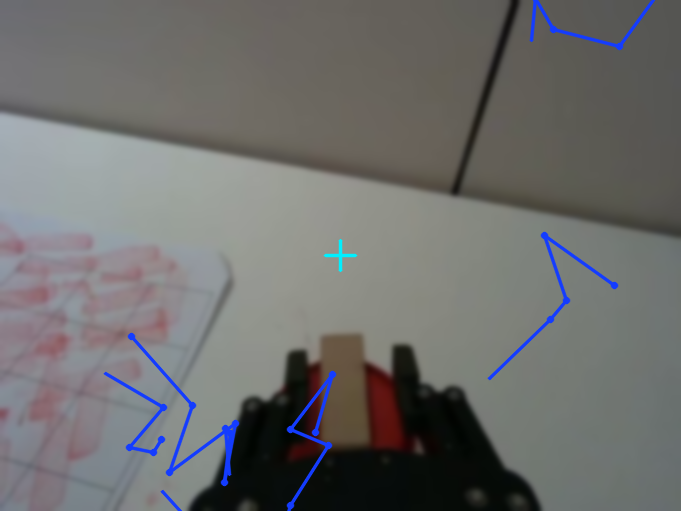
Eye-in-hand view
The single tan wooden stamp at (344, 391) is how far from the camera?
15 centimeters.
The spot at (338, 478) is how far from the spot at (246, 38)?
28 centimeters.
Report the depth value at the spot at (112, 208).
27 centimeters.
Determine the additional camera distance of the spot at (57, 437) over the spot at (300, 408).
4 centimeters.
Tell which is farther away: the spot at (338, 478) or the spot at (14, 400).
The spot at (14, 400).
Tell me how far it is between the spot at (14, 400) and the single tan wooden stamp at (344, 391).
16 centimeters.
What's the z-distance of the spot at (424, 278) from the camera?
26 centimeters.
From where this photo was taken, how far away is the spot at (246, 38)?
29 centimeters.
